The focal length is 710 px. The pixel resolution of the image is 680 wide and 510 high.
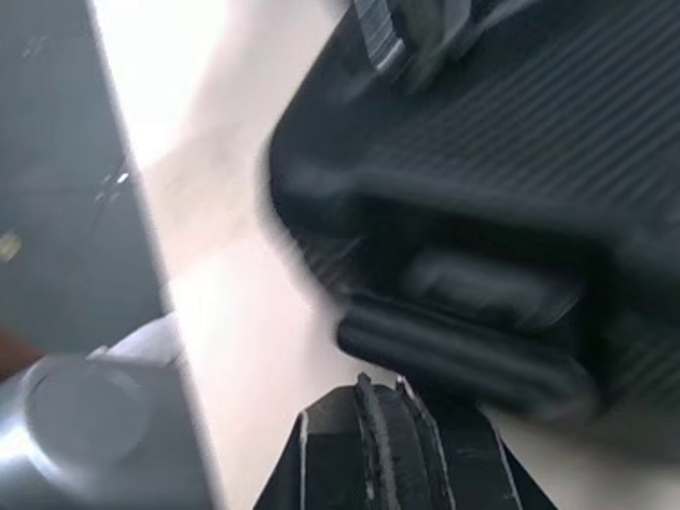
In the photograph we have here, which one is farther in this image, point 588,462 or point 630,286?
point 588,462

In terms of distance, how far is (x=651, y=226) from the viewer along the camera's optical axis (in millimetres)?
58

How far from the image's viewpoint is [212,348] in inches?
5.92

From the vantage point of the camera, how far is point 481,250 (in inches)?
2.81

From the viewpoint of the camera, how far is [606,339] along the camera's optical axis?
66 mm

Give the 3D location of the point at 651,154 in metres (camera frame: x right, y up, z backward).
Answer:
(0.027, 0.009, -0.062)

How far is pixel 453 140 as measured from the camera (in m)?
0.073

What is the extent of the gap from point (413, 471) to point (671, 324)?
0.027m

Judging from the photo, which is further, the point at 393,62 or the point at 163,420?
the point at 163,420

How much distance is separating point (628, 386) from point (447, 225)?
24 millimetres

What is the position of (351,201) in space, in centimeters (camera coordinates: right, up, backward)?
(0.1, 0.6, -7.8)

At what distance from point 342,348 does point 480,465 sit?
3.0 cm

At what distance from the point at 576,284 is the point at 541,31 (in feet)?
0.087

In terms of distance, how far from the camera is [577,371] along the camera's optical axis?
7.0cm

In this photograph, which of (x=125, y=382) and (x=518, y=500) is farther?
(x=125, y=382)

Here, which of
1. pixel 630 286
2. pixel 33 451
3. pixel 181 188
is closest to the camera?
pixel 630 286

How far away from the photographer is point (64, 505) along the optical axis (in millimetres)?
307

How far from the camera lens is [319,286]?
0.322ft

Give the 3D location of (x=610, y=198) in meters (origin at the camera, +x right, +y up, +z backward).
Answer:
(0.023, 0.005, -0.061)

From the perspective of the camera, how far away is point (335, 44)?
0.291ft

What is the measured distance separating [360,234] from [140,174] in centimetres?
12.9

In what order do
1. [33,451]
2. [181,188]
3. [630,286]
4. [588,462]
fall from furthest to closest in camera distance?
[33,451], [181,188], [588,462], [630,286]
